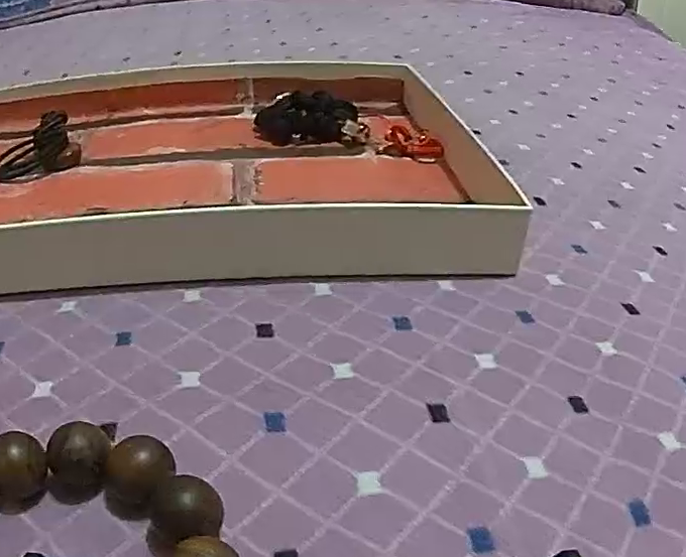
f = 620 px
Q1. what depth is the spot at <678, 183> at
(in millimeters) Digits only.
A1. 390

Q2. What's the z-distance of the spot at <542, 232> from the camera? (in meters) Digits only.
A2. 0.312

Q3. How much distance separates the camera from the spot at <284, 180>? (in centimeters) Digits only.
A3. 34.4

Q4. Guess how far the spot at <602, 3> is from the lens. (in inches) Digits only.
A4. 44.2

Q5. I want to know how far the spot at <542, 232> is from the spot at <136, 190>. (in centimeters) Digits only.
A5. 21.7

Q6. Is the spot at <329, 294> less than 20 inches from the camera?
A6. Yep.

